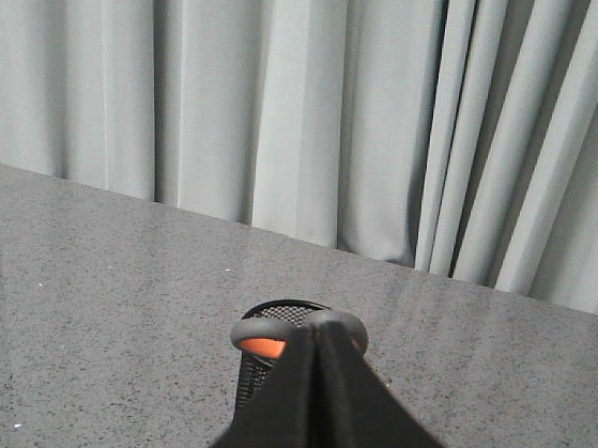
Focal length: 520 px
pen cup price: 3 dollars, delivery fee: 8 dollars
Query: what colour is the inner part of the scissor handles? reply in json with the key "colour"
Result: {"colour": "orange"}
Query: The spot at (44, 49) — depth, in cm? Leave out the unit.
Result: 76.5
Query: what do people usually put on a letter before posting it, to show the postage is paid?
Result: a postage stamp
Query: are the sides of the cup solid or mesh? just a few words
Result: they're mesh
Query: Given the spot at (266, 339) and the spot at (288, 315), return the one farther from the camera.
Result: spot at (288, 315)
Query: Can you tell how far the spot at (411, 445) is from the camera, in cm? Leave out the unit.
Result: 6.8
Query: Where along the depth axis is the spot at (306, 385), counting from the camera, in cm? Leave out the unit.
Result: 8.6
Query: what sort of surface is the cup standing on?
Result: it's standing on a flat grey speckled surface.
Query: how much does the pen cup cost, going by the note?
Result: the pen cup costs 3 dollars.
